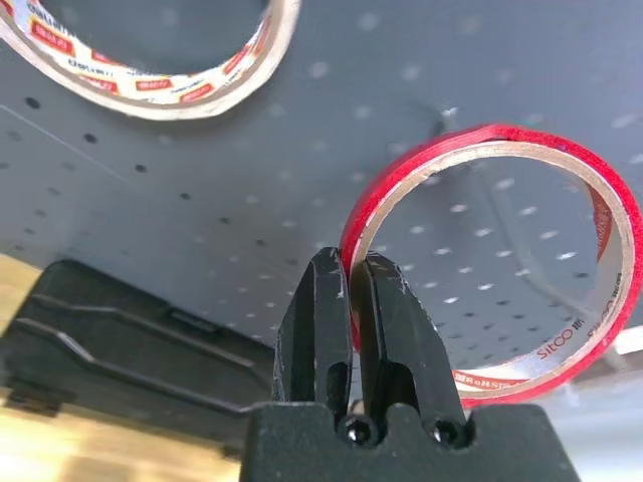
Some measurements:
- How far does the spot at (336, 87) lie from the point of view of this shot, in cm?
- 16 centimeters.
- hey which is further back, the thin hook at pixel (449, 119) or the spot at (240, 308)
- The spot at (240, 308).
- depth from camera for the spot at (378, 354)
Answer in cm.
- 8 centimeters.
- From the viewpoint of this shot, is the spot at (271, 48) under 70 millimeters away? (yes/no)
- No.
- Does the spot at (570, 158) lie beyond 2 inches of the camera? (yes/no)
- Yes.
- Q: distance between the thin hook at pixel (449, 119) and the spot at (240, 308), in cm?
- 19 centimeters.
